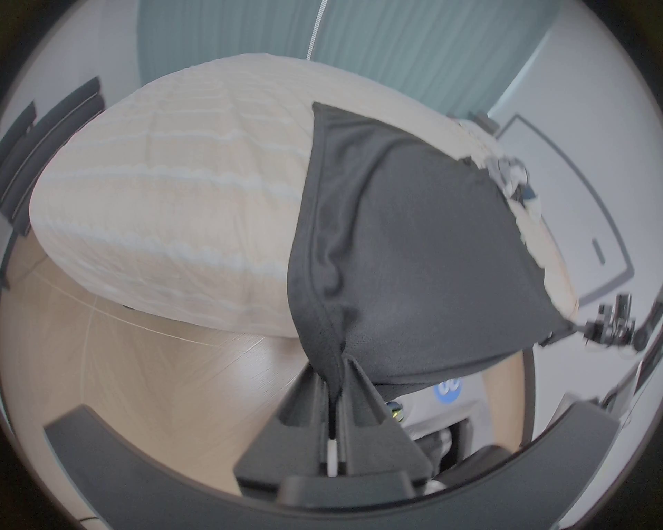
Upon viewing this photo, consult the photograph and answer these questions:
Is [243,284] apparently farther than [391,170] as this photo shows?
No

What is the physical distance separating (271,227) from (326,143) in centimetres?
14.0

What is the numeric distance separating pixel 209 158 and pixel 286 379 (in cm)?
51.3

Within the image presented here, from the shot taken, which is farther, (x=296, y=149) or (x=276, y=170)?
(x=296, y=149)

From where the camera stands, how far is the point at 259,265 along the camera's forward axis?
13.8 cm

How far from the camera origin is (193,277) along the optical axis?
141 mm

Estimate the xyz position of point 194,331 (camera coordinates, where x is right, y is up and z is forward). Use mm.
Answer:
(-376, -183, 407)

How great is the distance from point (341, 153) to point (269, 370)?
0.514 metres

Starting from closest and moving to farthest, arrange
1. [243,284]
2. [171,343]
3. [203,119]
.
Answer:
[243,284], [203,119], [171,343]

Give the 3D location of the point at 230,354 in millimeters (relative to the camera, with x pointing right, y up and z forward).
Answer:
(-269, -240, 417)

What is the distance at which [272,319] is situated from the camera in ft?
0.683

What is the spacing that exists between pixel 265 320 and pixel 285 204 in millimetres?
141

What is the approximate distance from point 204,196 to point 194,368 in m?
0.484

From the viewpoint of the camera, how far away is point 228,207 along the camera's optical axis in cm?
13.2

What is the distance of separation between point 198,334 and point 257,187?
475mm

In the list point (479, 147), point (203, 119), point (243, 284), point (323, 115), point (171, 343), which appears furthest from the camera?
point (479, 147)

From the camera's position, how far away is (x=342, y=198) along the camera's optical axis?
0.162m

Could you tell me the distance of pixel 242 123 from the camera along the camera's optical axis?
188 millimetres

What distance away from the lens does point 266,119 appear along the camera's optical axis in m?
0.207

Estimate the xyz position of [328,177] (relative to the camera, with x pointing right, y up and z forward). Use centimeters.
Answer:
(-0.2, 8.9, 17.1)

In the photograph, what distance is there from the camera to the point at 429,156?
27.7 centimetres

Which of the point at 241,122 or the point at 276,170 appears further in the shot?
the point at 241,122

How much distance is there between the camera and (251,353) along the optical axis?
43.5 centimetres
